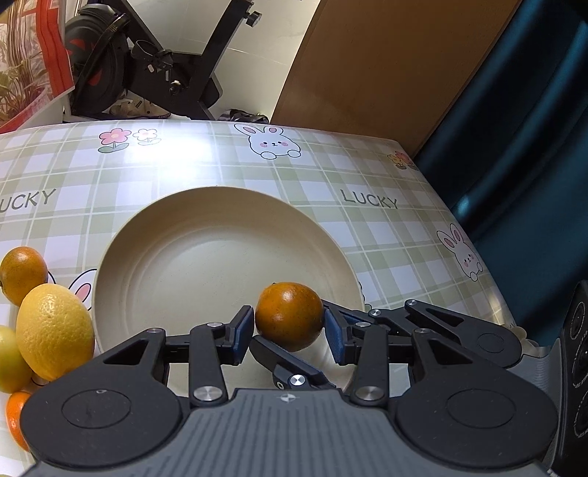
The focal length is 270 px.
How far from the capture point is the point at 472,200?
1.430 feet

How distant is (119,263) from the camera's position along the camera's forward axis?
0.166 metres

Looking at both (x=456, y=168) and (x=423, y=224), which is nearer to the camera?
(x=423, y=224)

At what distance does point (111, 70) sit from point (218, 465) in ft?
3.581

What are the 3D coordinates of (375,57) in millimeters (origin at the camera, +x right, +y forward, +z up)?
(142, 377, 324)

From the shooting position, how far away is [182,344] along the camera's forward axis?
0.283ft

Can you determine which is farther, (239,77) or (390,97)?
(239,77)

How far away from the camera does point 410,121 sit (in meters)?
0.459

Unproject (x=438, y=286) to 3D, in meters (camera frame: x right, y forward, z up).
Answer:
(0.168, 0.285, -0.045)

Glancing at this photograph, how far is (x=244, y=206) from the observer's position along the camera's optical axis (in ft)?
0.745

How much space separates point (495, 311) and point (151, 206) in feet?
1.383

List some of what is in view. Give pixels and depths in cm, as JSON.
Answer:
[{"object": "plate", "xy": [206, 264], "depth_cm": 20.2}]

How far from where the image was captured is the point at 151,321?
0.162 meters

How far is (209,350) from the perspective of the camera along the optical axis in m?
0.081

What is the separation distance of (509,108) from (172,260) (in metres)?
0.544

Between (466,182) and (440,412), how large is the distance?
51.6 cm

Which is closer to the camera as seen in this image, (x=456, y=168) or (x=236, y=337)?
(x=236, y=337)

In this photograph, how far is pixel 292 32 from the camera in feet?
2.533
